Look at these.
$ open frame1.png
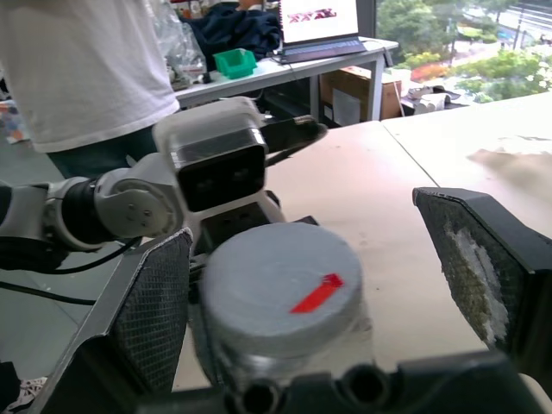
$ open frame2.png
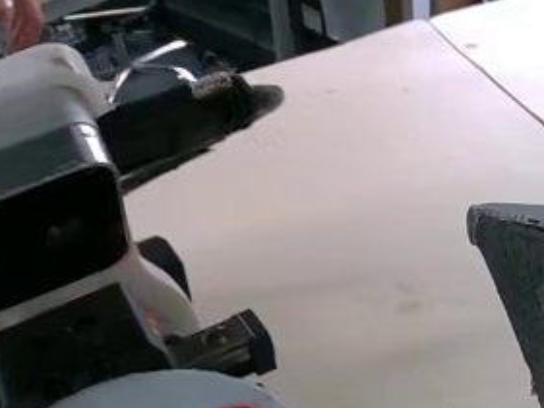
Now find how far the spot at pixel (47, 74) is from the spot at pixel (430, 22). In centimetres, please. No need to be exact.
My estimate is 57 cm.
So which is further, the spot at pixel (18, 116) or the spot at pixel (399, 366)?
Looks like the spot at pixel (399, 366).
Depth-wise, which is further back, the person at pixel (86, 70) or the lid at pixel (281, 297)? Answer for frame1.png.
That would be the person.
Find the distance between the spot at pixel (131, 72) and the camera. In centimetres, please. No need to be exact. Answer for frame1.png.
Around 87 cm.
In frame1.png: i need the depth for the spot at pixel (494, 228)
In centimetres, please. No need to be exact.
Looks like 7 cm.
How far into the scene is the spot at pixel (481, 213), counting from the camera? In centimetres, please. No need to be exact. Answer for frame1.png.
The spot at pixel (481, 213) sits about 7 cm away.
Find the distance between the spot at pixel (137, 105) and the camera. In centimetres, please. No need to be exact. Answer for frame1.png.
I'd estimate 88 cm.
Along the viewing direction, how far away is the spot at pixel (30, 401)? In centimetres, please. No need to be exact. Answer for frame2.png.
The spot at pixel (30, 401) sits about 13 cm away.
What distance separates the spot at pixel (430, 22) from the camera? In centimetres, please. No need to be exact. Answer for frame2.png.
67 cm from the camera.
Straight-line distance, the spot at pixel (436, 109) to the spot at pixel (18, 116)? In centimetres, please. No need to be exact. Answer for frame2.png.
Close to 44 cm.
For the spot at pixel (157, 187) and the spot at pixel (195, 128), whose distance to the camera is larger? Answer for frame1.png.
The spot at pixel (157, 187) is farther.
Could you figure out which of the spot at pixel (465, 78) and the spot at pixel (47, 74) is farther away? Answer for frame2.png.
It's the spot at pixel (465, 78).
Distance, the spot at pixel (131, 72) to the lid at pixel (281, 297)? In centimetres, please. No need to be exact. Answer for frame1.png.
The distance is about 94 cm.
